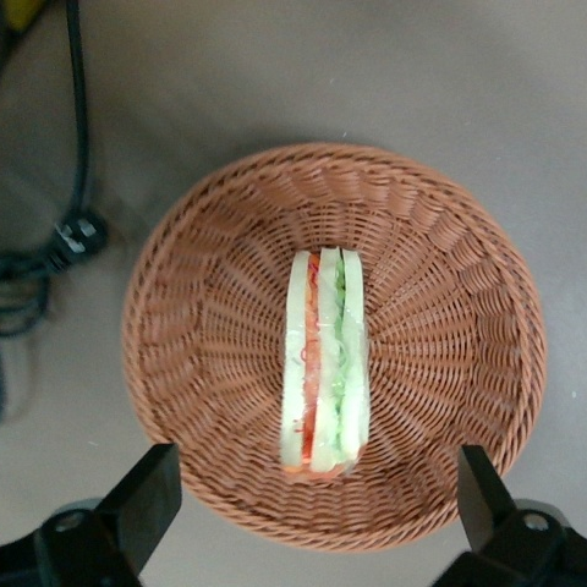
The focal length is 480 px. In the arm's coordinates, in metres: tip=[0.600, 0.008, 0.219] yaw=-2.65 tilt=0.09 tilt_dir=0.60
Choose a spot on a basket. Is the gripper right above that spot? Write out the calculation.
Basket: at (477, 295)
Spot straight below the gripper: (356, 344)
Error right in the picture ~ 0.084 m
Error up in the picture ~ 0.022 m
Picture right, in the arm's axes = (cos(yaw), sin(yaw)) = (cos(-2.65), sin(-2.65)) = (-0.882, -0.472)
Picture up, in the arm's axes = (-sin(yaw), cos(yaw)) = (0.472, -0.882)
Move = error right * picture right + error up * picture up = 0.084 * (-0.882, -0.472) + 0.022 * (0.472, -0.882) = (-0.064, -0.059) m
Goal = tip + move = (0.600, 0.008) + (-0.064, -0.059) = (0.536, -0.051) m
Length of the move = sqrt((-0.064)**2 + (-0.059)**2) = 0.087 m
Lined up (within 0.02 m)? 0.087 >= 0.02, so no
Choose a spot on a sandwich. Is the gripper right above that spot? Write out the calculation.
Sandwich: at (321, 363)
Spot straight below the gripper: (356, 344)
Error right in the picture ~ -0.020 m
Error up in the picture ~ -0.008 m
Picture right, in the arm's axes = (cos(yaw), sin(yaw)) = (cos(-2.65), sin(-2.65)) = (-0.882, -0.472)
Picture up, in the arm's axes = (-sin(yaw), cos(yaw)) = (0.472, -0.882)
Move = error right * picture right + error up * picture up = -0.020 * (-0.882, -0.472) + (-0.008) * (0.472, -0.882) = (0.014, 0.016) m
Goal = tip + move = (0.600, 0.008) + (0.014, 0.016) = (0.614, 0.024) m
Length of the move = sqrt(0.014**2 + 0.016**2) = 0.021 m
Lined up (within 0.02 m)? 0.021 >= 0.02, so no
